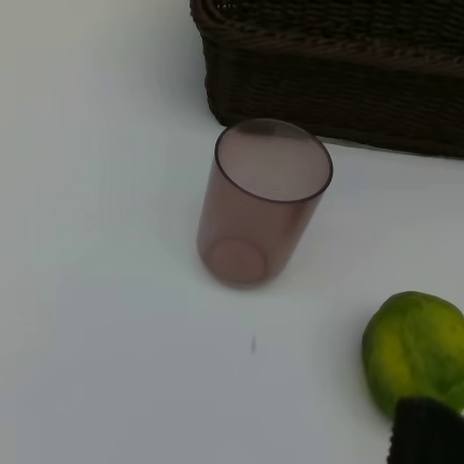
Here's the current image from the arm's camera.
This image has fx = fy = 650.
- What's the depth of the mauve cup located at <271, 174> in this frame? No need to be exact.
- It's about 16 inches away.
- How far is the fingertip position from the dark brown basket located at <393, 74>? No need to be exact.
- Approximately 16 inches.
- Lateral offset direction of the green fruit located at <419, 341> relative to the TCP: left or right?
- The green fruit located at <419, 341>? right.
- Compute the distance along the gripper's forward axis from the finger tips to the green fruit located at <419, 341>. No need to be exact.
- Around 8 inches to go.
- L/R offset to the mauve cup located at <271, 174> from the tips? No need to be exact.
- Maybe 3 inches to the right.
